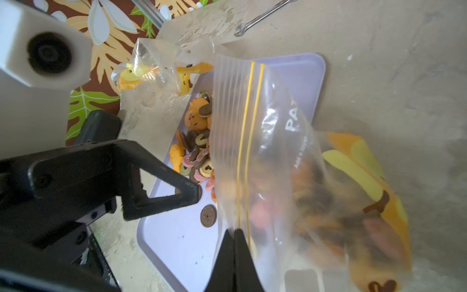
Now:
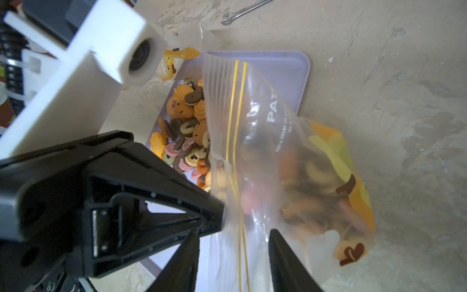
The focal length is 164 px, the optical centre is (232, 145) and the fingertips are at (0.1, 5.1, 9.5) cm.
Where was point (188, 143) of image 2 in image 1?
[202, 154]
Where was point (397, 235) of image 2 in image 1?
[447, 263]
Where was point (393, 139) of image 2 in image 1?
[433, 142]
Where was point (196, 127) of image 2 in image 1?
[209, 138]
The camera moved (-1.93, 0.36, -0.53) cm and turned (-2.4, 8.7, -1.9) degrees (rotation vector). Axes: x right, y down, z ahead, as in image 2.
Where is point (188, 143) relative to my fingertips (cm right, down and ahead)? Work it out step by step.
Same point in image 1: (202, 154)
Lens distortion: small
With the camera's turn undone = (202, 154) rotated by (2.4, -8.7, 1.9) degrees = (175, 146)
Parallax in x = 175 - 188 = -13 px
Pixels from centre = 175 - 232 = -57 px
Depth = (focal length * move right - pixels from centre * move ahead) / parallax = (164 * (-1.93) - (-57) * (-0.53)) / (-13) = (-316.52 - 30.21) / (-13) = -346.73 / (-13) = 26.7 cm
Right of the camera = (x - centre x) * depth / focal length = (188 - 232) * 26.7 / 164 = -7.2 cm
Down from the camera = (y - centre y) * depth / focal length = (143 - 145) * 26.7 / 164 = -0.3 cm
From the fingertips = (right, down, depth) - fingertips = (-7.2, -0.3, 26.7) - (0.1, 5.1, 9.5) = (-7.3, -5.4, 17.2) cm
Between the fingers? no
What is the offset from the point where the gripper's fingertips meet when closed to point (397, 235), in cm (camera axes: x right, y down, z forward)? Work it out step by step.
Same point in image 1: (447, 263)
Lens distortion: small
With the camera's turn undone = (447, 263) rotated by (2.4, -8.7, 1.9) degrees = (383, 241)
Parallax in x = 383 - 397 = -14 px
Pixels from centre = 383 - 232 = 151 px
Depth = (focal length * move right - pixels from centre * move ahead) / parallax = (164 * (-1.93) - 151 * (-0.53)) / (-14) = (-316.52 - (-80.03)) / (-14) = -236.49 / (-14) = 16.9 cm
Right of the camera ≈ 17.1 cm
Down from the camera ≈ 8.7 cm
From the fingertips = (right, down, depth) - fingertips = (17.1, 8.7, 16.9) - (0.1, 5.1, 9.5) = (17.0, 3.6, 7.4) cm
Between the fingers? no
